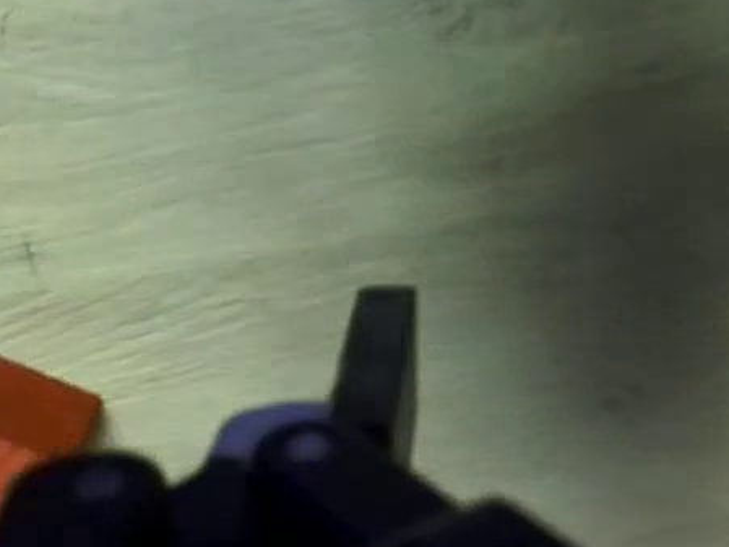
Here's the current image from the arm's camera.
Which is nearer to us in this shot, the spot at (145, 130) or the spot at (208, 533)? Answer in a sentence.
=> Of the spot at (145, 130) and the spot at (208, 533), the one in front from the camera's view is the spot at (208, 533).
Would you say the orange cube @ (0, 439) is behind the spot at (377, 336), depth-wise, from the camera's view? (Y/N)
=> Y.
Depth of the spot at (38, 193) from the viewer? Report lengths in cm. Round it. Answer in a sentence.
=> Seen from the camera, the spot at (38, 193) lies at a depth of 39 centimeters.
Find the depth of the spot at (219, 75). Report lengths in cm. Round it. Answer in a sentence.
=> Relative to the camera, the spot at (219, 75) sits at a depth of 37 centimeters.
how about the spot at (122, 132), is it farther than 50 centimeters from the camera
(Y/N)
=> N.
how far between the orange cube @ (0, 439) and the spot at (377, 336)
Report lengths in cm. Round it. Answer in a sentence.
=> The orange cube @ (0, 439) and the spot at (377, 336) are 28 centimeters apart.
